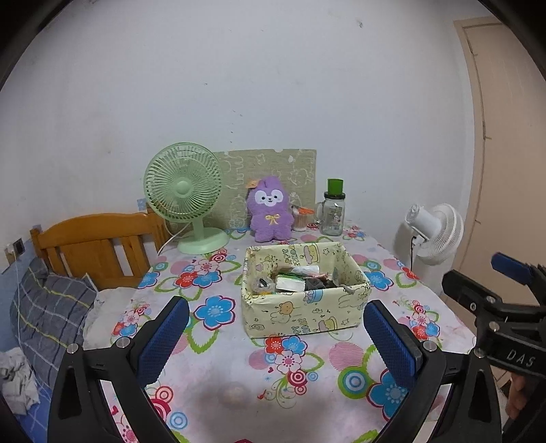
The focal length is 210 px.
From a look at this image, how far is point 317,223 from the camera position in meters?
0.788

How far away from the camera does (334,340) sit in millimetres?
310

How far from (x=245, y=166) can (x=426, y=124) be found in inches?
34.46

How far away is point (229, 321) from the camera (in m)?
0.359

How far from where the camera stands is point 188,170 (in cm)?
46.8

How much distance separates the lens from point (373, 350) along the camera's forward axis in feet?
0.920

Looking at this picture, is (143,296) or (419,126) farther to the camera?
(419,126)

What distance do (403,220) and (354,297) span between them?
0.794 metres

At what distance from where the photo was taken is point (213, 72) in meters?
0.531

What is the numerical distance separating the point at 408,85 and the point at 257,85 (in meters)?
0.683

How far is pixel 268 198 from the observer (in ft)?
2.170

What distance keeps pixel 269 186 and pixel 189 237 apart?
315 mm

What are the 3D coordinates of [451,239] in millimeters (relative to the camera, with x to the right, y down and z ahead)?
(699, 4, 612)

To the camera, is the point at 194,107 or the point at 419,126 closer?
the point at 194,107

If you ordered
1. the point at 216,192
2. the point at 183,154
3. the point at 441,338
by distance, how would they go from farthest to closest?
the point at 216,192 → the point at 183,154 → the point at 441,338

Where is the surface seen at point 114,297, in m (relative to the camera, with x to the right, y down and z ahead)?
(-0.515, 0.191, 0.508)

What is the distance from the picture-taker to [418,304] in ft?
1.176
